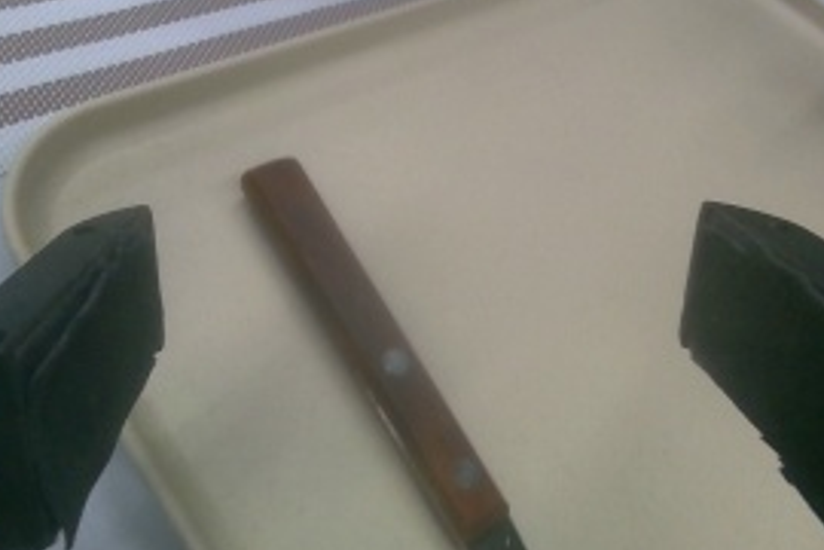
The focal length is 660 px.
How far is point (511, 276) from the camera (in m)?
0.18
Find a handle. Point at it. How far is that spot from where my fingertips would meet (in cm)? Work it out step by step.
Where the fingertips would meet: at (413, 243), depth: about 11.4 cm
Handle: at (373, 343), depth: about 15.1 cm
Forward = object depth - fingertip depth = 15.1 - 11.4 = 3.7 cm
Right of the fingertips: about -0.6 cm
Down from the fingertips: about 2.5 cm
Straight-line distance = sqrt(forward^2 + right^2 + down^2) = sqrt(3.7^2 + (-0.6)^2 + 2.5^2) = 4.5 cm
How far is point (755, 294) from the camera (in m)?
0.08
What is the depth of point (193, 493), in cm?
12.8
